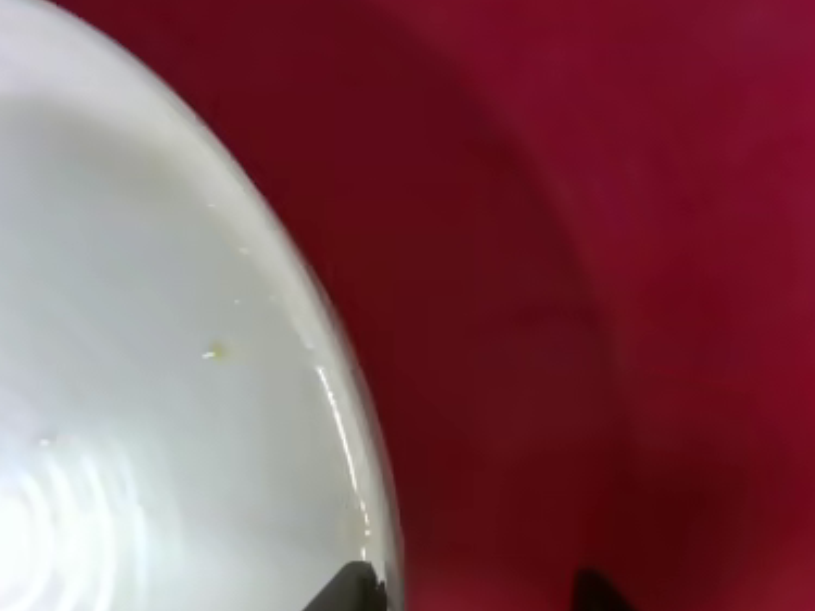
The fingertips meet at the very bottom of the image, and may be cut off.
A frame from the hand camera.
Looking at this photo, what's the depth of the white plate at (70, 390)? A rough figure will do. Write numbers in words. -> eleven centimetres
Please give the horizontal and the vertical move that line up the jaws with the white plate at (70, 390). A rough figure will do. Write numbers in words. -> left: six centimetres / up: two centimetres
